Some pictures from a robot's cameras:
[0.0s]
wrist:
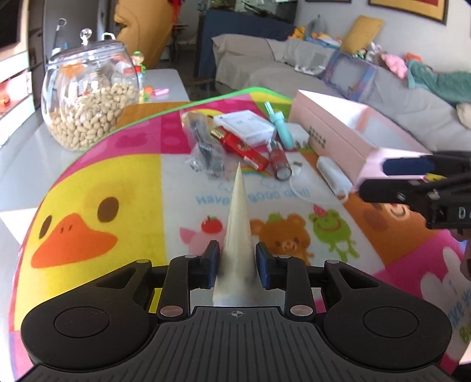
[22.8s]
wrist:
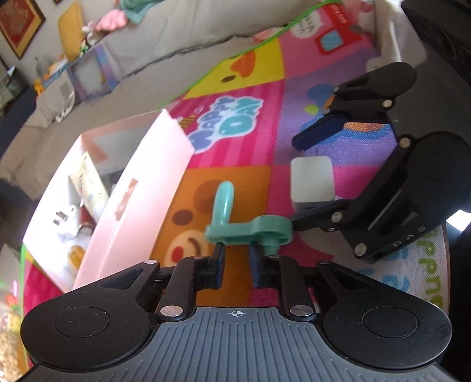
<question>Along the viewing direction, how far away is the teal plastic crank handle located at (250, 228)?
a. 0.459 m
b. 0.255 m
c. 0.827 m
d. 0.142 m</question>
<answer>d</answer>
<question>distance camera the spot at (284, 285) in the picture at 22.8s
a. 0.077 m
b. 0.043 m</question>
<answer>a</answer>
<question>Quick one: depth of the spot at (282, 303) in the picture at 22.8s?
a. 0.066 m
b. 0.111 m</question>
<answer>a</answer>
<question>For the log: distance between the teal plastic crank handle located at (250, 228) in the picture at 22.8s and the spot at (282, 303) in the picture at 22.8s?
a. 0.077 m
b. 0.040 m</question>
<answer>a</answer>
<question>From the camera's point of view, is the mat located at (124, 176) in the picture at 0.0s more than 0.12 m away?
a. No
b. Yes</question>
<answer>b</answer>
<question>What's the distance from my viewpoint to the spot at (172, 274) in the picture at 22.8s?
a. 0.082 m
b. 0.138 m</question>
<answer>a</answer>
